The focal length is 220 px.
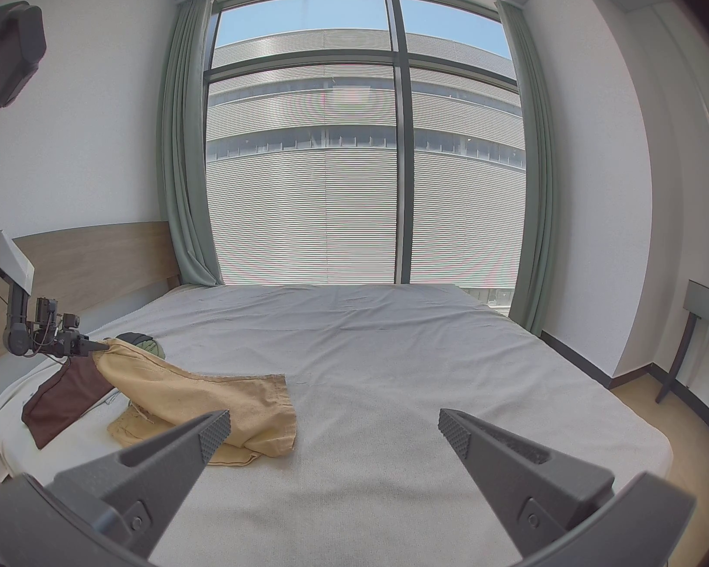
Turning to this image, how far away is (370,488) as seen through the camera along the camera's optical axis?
26.0 centimetres

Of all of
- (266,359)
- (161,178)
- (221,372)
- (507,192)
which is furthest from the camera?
(507,192)

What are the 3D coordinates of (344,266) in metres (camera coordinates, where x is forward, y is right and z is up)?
(1.569, -0.067, 0.119)

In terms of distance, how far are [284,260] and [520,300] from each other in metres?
1.733

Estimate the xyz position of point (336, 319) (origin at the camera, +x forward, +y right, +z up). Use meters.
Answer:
(0.903, -0.072, -0.143)

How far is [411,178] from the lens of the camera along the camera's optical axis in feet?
4.454

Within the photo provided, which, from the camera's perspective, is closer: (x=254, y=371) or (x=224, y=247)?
(x=254, y=371)

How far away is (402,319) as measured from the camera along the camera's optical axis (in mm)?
908

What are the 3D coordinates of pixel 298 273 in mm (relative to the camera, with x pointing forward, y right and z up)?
(1536, -387, 75)

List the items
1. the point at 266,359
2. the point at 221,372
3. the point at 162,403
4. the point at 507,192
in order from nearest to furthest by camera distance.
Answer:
the point at 162,403 < the point at 221,372 < the point at 266,359 < the point at 507,192

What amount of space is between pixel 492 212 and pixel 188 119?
2.156m

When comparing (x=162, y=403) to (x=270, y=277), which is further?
(x=270, y=277)

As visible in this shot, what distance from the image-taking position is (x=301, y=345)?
681 mm

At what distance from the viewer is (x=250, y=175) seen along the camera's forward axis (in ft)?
4.409

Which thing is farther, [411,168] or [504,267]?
[504,267]

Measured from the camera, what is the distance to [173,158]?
109.7cm

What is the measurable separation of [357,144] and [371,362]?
140.2 centimetres

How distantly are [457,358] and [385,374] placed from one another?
23.6 cm

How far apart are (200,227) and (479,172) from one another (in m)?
1.921

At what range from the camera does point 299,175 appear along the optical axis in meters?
1.392

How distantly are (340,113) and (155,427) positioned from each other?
5.922 ft

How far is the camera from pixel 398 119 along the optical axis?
1.324 m

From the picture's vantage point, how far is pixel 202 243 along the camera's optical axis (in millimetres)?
1312
